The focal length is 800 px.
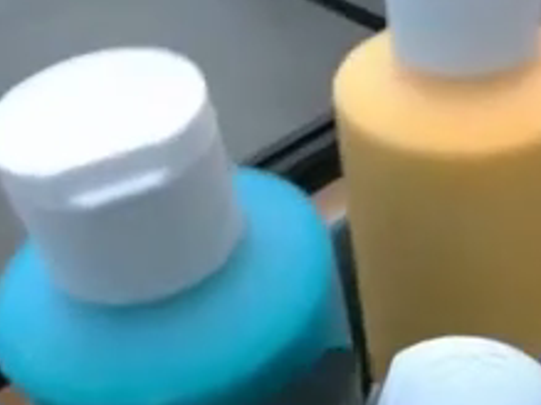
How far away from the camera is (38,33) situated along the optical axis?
7.983ft

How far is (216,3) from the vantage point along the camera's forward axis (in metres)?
2.42

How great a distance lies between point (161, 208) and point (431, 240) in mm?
59

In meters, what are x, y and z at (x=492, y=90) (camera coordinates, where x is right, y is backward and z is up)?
(0.037, -0.130, 0.019)

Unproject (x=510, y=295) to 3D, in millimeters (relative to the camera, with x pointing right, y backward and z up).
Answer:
(45, -146, -18)

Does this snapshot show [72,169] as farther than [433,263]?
No

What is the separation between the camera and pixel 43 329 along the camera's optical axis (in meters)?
0.10

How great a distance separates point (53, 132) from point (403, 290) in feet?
0.26

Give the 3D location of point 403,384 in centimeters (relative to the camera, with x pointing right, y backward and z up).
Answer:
(1.7, -10.0, -2.3)

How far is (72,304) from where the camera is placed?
104 mm

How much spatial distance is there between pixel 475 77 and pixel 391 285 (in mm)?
45

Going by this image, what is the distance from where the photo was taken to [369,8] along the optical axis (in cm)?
226.1

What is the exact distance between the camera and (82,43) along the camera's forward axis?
2.34 metres

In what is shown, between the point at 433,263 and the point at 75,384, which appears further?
the point at 433,263

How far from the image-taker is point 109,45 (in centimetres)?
230.8

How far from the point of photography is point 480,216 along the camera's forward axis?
133 mm

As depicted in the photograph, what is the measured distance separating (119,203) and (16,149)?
1.3cm

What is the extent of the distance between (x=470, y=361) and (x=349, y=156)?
0.05m

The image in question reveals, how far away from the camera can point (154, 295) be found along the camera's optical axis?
0.10m
